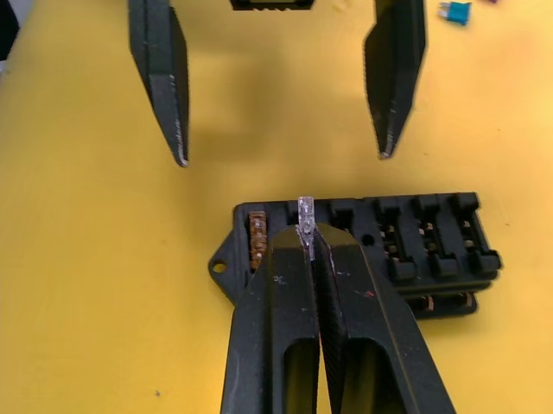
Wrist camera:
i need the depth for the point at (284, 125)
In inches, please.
approx. 6.6 inches
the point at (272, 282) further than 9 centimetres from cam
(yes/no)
no
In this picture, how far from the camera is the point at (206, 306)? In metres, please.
approx. 0.129 metres
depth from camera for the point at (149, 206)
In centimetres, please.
approx. 14.4 centimetres
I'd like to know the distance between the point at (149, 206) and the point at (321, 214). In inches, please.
approx. 2.9 inches
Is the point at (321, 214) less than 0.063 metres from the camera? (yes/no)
no
